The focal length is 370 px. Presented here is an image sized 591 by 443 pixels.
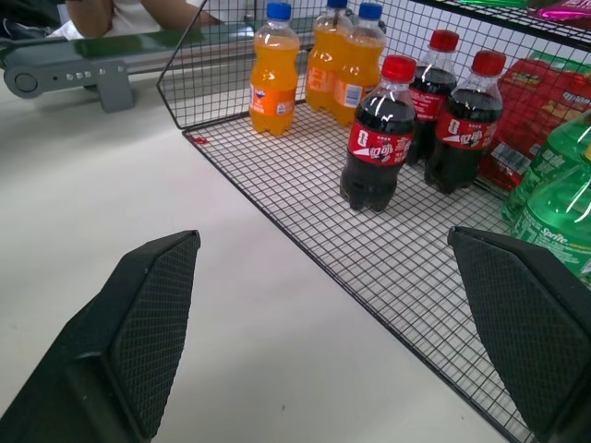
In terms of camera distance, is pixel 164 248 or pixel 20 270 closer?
pixel 164 248

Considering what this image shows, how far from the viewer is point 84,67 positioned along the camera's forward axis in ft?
1.52

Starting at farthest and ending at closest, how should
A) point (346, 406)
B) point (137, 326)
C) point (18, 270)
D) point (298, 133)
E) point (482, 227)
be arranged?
1. point (298, 133)
2. point (482, 227)
3. point (18, 270)
4. point (346, 406)
5. point (137, 326)

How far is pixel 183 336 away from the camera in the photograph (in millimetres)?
86

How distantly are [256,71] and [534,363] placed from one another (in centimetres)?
45.4

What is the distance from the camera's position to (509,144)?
0.46 meters

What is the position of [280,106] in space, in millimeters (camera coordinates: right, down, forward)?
(-15, -146, 471)

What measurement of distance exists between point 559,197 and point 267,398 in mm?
250

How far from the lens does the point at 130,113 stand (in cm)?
51.7

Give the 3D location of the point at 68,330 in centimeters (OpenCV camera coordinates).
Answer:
(-3.7, 1.9, 6.0)

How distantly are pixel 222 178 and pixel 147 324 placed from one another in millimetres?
364

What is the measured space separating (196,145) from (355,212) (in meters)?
0.22

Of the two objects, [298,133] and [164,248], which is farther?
[298,133]

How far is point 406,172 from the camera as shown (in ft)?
1.54

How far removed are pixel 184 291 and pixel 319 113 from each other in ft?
1.70

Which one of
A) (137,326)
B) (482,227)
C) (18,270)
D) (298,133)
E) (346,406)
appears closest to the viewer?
(137,326)

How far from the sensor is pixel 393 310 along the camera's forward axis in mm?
307

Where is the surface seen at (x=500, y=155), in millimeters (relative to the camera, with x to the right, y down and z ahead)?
(266, -81, 461)

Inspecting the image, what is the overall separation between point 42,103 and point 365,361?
1.811ft

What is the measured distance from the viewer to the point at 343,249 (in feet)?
1.17

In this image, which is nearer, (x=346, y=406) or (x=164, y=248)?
(x=164, y=248)

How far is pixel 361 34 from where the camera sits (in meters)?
0.47

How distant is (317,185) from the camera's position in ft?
1.42
